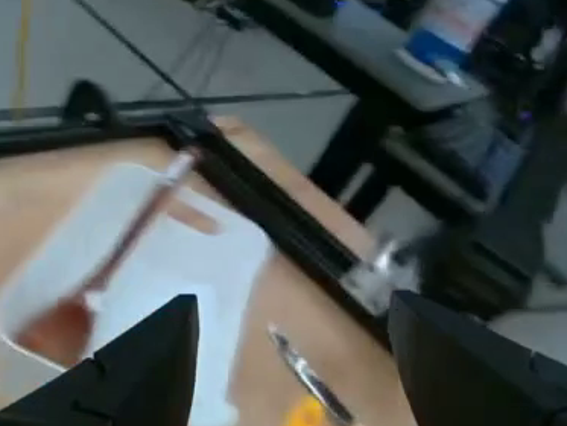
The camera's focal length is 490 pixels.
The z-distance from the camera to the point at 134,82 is 101.4 inches.
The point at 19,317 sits 10.5 inches from the camera.
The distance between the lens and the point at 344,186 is 35.1 inches.
